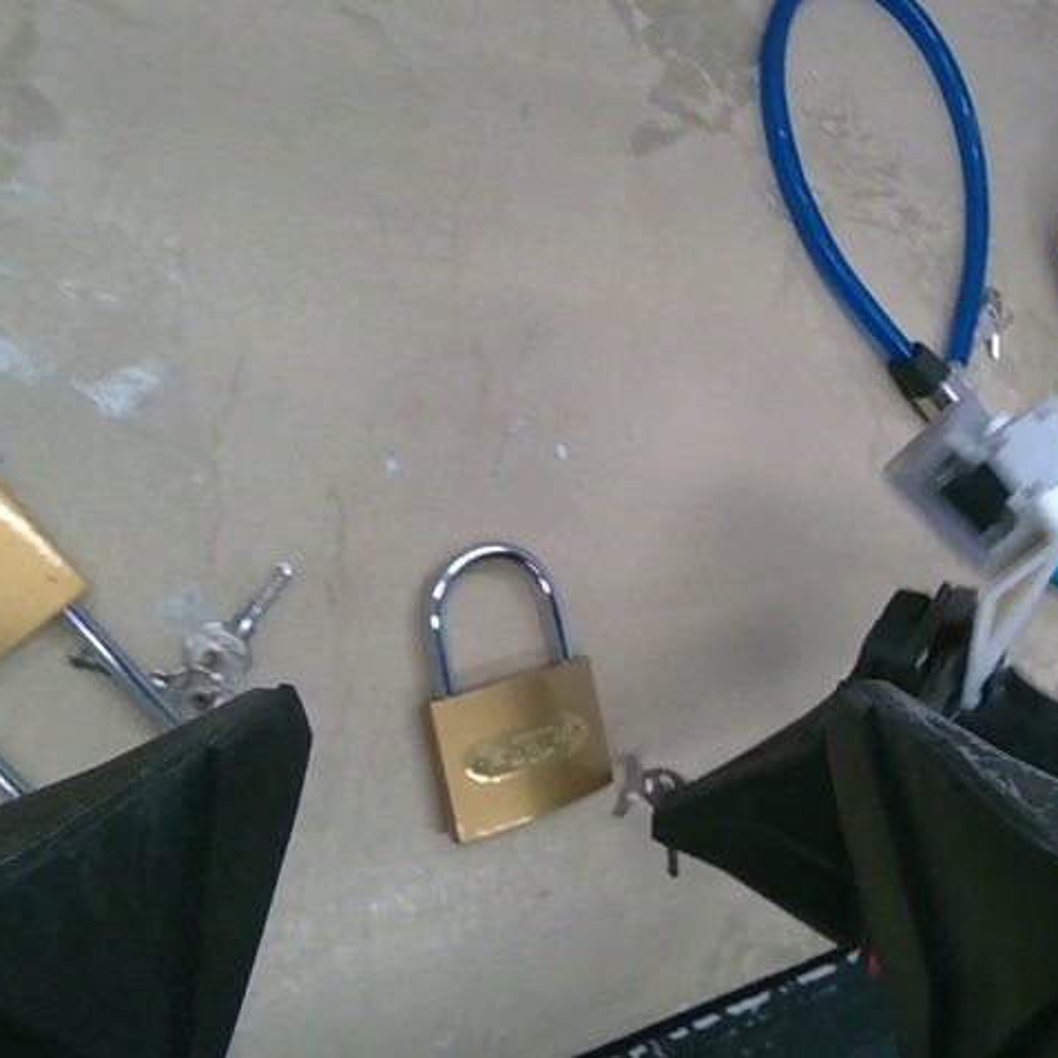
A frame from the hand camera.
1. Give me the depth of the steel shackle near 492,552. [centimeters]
34.9
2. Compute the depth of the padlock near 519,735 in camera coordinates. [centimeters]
33.8
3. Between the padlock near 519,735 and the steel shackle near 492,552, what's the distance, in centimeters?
6.7
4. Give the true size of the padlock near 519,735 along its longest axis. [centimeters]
10.0
